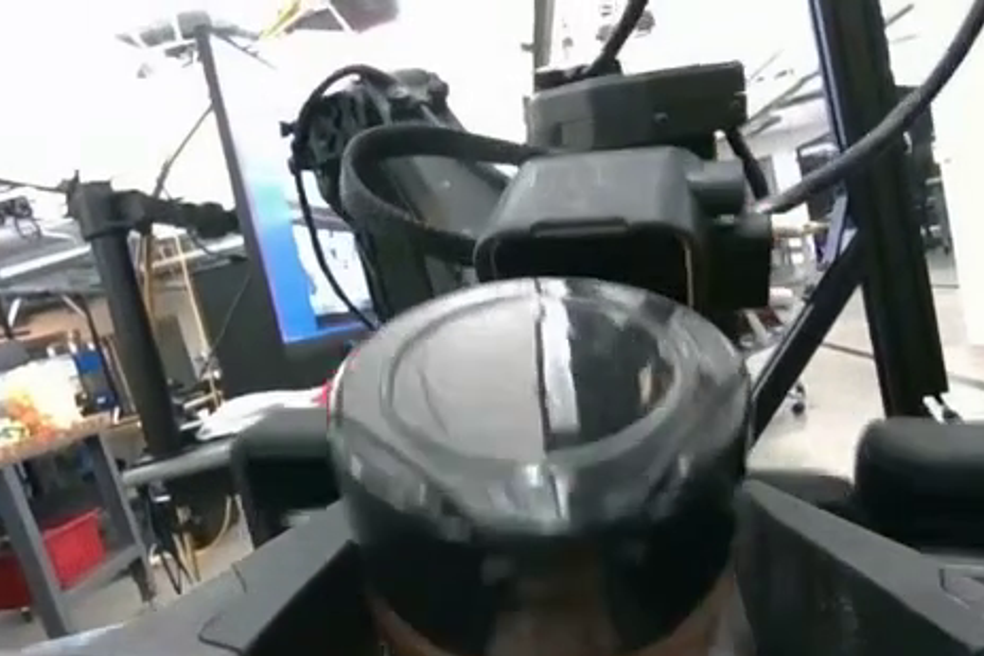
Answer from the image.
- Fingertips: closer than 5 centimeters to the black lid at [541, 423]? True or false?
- true
